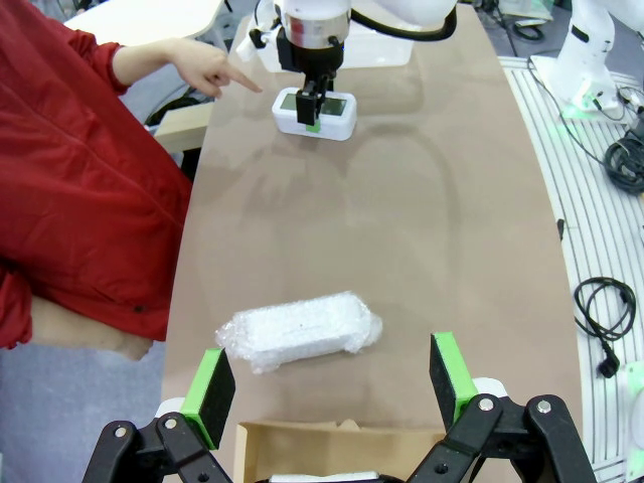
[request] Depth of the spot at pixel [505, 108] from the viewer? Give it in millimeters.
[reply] 593 mm
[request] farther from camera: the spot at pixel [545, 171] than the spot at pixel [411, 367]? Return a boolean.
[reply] true
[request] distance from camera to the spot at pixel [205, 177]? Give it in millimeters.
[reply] 605 mm
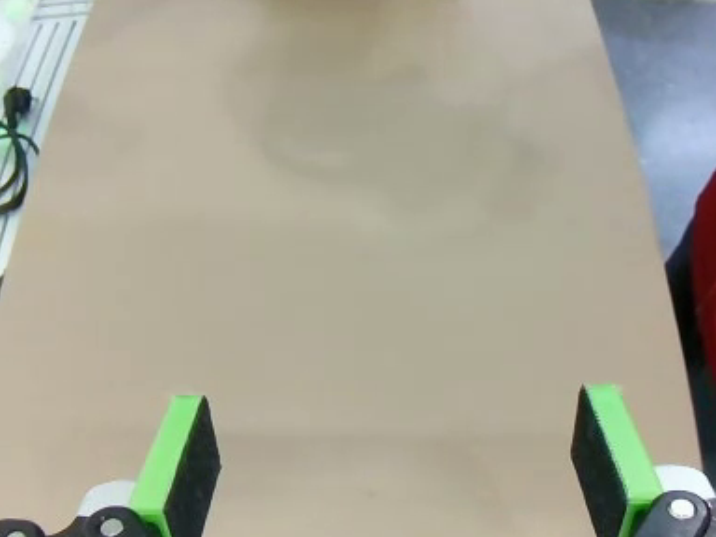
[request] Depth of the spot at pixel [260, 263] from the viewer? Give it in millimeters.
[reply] 576 mm
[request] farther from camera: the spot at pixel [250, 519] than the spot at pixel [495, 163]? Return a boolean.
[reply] false
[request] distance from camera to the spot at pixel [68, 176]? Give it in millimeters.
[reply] 627 mm
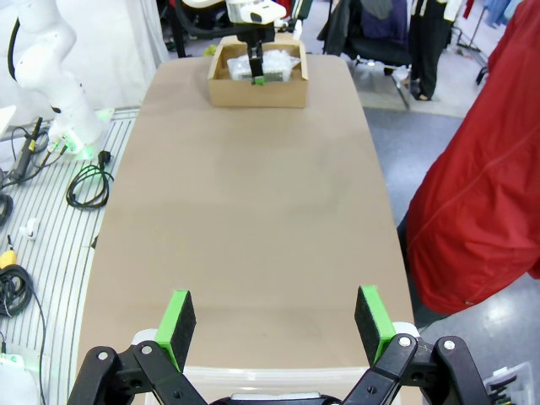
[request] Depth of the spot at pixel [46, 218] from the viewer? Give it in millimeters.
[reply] 736 mm
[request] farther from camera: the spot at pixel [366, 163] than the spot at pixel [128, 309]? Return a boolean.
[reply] true
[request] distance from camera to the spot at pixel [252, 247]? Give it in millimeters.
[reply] 553 mm
